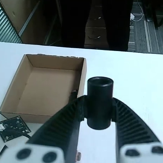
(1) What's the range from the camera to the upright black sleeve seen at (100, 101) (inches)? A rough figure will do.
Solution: 5 in.
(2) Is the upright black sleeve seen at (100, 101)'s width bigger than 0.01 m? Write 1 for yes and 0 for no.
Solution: 1
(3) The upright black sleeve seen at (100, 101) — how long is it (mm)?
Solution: Roughly 48 mm at its longest.
